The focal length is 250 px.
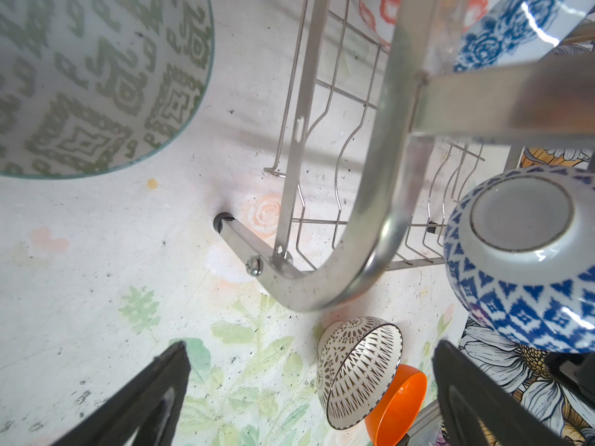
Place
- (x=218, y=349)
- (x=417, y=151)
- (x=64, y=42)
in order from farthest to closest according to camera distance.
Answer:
(x=218, y=349), (x=64, y=42), (x=417, y=151)

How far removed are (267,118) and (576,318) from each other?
8.56 inches

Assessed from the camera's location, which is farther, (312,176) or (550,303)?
(312,176)

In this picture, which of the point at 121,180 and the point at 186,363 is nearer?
the point at 186,363

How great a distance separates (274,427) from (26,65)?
350 mm

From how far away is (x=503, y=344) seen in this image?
577 mm

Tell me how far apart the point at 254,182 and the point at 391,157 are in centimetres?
15.4

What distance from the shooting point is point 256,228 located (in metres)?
0.214

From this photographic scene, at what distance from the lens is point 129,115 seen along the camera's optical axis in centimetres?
13.3

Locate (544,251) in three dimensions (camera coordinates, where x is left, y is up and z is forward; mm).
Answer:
(-128, -14, 123)

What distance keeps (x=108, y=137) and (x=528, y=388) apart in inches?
32.43

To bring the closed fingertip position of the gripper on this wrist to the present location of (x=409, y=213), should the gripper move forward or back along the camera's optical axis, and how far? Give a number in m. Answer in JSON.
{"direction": "back", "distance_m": 0.030}

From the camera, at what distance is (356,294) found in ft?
0.247

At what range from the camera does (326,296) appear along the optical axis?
79 mm

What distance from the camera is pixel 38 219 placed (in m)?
0.144

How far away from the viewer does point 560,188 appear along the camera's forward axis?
0.127 metres

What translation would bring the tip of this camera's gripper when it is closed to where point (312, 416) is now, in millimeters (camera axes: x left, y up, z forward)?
(-15, -185, 236)

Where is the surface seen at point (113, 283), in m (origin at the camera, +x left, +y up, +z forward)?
(0.118, -0.036, 0.171)

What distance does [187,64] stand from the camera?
4.83 inches

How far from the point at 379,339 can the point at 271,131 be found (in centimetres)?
25.6

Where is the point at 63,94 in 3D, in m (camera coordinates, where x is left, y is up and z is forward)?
(0.112, 0.058, 0.126)

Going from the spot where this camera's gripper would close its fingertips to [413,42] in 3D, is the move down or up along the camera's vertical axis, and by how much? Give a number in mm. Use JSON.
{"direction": "up", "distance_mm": 87}

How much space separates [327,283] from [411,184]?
0.037 metres

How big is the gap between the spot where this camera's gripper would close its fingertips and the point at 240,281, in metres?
0.135

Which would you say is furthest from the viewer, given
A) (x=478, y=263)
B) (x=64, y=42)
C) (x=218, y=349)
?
(x=218, y=349)

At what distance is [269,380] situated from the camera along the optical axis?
0.272m
